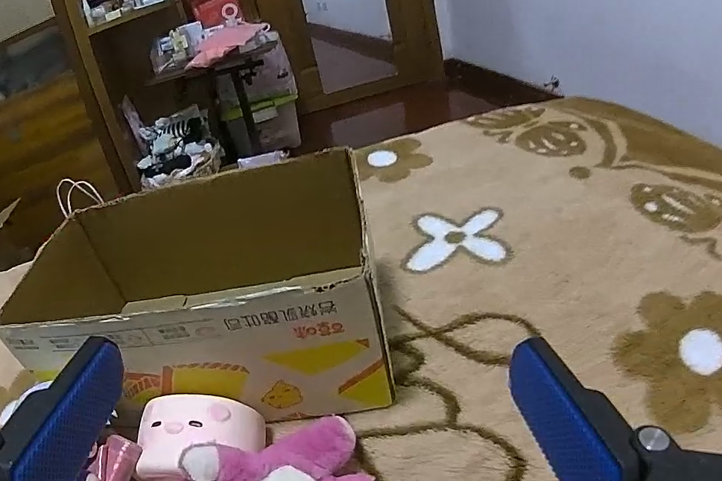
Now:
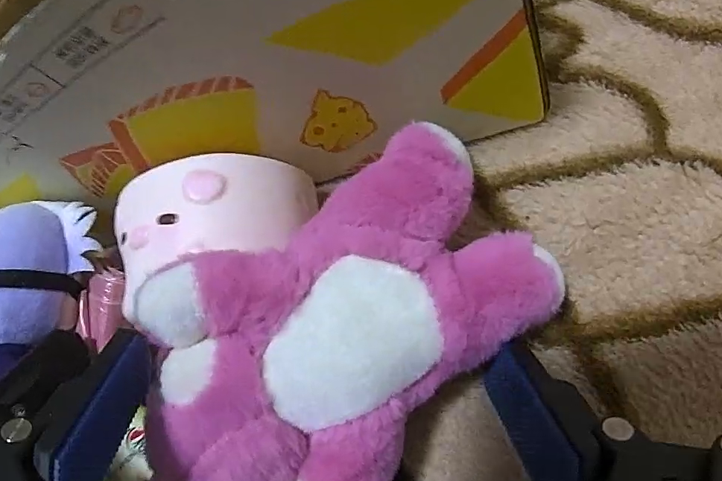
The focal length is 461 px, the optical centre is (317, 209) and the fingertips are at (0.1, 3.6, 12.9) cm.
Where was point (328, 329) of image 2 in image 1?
out of view
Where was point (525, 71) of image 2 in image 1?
[382, 383]
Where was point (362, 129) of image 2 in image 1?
[294, 400]
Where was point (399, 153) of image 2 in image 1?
[320, 427]
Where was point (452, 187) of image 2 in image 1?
[343, 448]
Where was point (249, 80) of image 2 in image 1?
[248, 369]
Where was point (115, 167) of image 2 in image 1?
[150, 386]
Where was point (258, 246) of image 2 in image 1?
[241, 447]
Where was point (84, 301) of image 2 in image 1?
[103, 451]
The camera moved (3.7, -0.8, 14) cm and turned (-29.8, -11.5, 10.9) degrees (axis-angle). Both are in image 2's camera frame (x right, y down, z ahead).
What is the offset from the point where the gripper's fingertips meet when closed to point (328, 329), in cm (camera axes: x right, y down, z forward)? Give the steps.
Match in image 1: out of view, so can't triangulate
Estimated depth ≈ 9.7 cm
Right of the camera = (x - centre x) × depth / focal length = (328 - 317) × 9.7 / 461 = 0.2 cm
Down from the camera = (y - centre y) × depth / focal length = (329 - 209) × 9.7 / 461 = 2.5 cm
Offset = (right, down, depth) - fingertips = (0.2, 2.5, 9.7) - (0.1, 3.6, 12.9) = (0.1, -1.1, -3.2) cm
Between the fingers? no
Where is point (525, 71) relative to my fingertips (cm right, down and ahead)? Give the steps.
Match in image 1: (382, 383)
Lens distortion: too large to triangulate
Estimated depth ≈ 11.8 cm
Right of the camera ≈ 5.9 cm
Down from the camera ≈ -3.9 cm
Offset = (right, down, depth) - fingertips = (5.9, -3.9, 11.8) - (0.1, 3.6, 12.9) = (5.8, -7.5, -1.1) cm
Between the fingers? no
